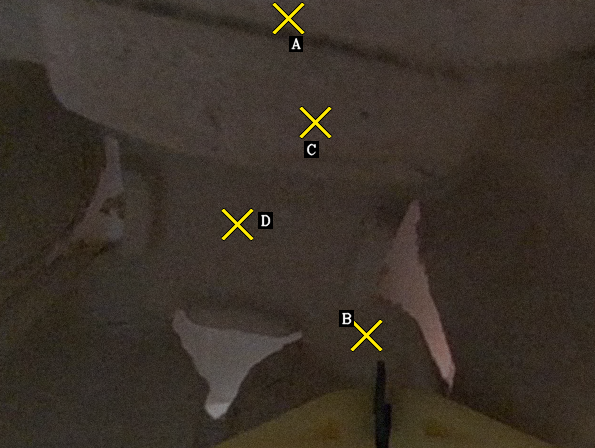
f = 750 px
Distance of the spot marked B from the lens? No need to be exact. 130 millimetres
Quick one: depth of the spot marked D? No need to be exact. 123 millimetres
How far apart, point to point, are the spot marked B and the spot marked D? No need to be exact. 29 millimetres
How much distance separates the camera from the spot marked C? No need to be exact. 75 millimetres
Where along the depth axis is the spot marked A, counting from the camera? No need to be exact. 70 millimetres
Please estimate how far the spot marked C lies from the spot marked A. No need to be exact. 11 millimetres
